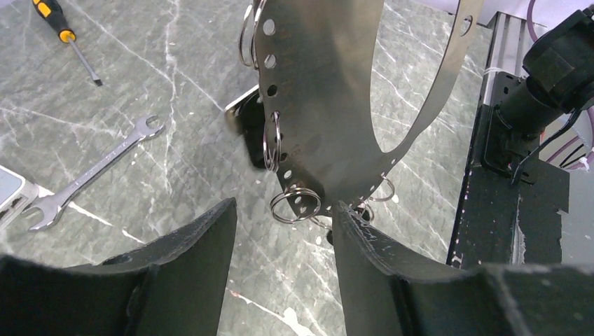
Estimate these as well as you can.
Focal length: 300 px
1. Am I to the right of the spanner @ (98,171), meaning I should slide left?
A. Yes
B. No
A.
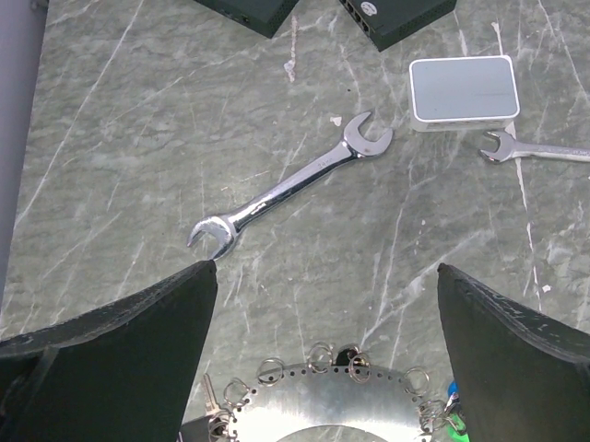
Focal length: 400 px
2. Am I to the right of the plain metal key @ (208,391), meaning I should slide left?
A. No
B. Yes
B.
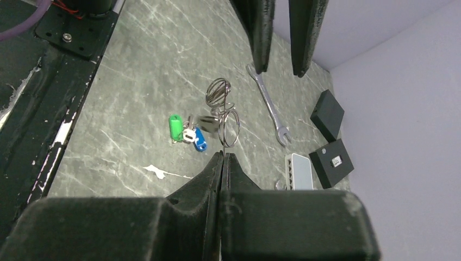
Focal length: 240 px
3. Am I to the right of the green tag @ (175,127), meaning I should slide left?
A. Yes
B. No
A.
